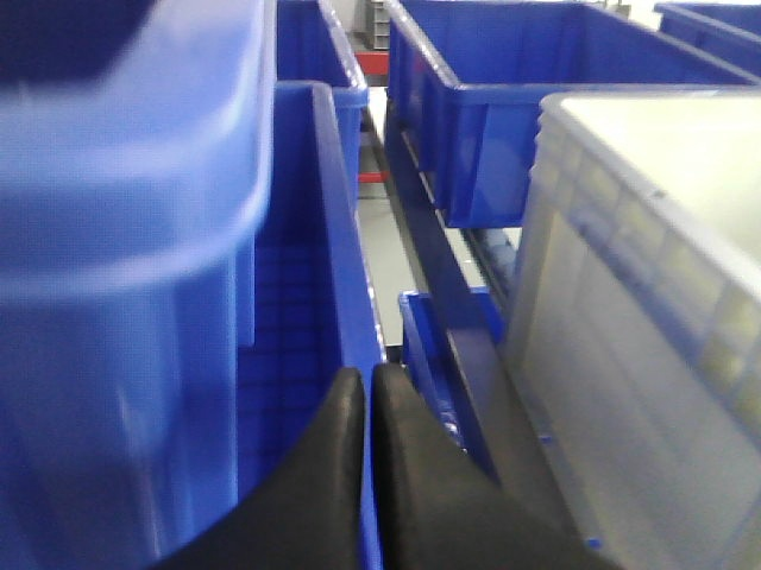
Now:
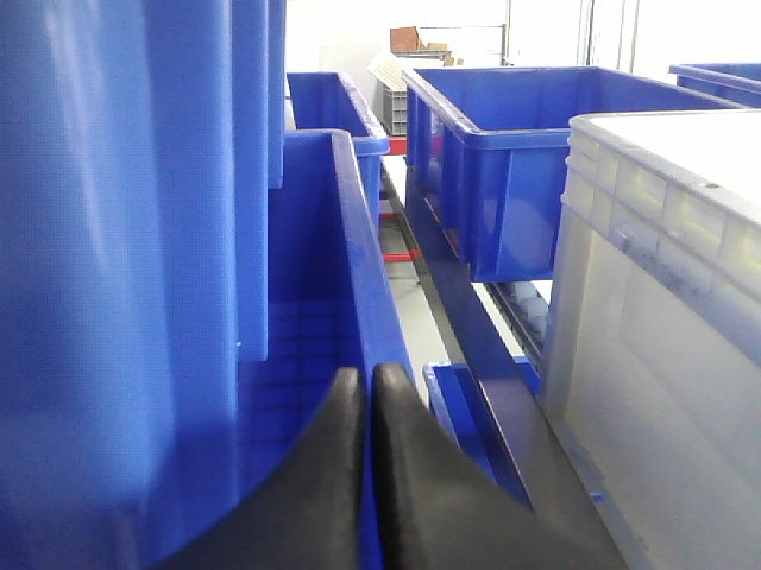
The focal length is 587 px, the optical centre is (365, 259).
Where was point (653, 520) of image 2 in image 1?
[589, 464]
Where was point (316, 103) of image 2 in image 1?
[296, 32]
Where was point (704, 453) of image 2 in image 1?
[634, 417]
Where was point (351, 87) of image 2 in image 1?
[331, 20]
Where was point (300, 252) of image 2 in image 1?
[281, 202]
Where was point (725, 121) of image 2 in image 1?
[689, 103]
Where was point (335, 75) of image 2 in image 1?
[316, 4]
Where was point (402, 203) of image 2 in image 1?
[381, 141]
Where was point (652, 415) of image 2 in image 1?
[595, 378]
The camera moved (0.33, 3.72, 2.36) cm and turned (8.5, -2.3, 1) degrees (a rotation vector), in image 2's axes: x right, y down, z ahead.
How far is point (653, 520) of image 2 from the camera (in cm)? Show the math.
Same point in image 1: (589, 464)
Lens distortion: small
With the camera's turn undone = (589, 464) rotated by (-8.5, 2.3, -1) degrees = (637, 568)
Shift in y = 568 - 520 = 48 px
Pixels from centre = 568 - 259 = 309 px
Depth = (focal length × move down - pixels from centre × move ahead) / shift = (587 × 3.72 - 309 × 2.36) / 48 = (2183.64 - 729.24) / 48 = 1454.4 / 48 = 30.3 cm
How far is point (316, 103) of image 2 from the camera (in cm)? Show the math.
Same point in image 1: (296, 32)
Lens distortion: small
With the camera's turn undone = (296, 32) rotated by (-8.5, 2.3, -1) degrees = (319, 129)
Shift in y = 129 - 103 = 26 px
Pixels from centre = 129 - 259 = -130 px
Depth = (focal length × move down - pixels from centre × move ahead) / shift = (587 × 3.72 - (-130) × 2.36) / 26 = (2183.64 - (-306.8)) / 26 = 2490.44 / 26 = 95.8 cm
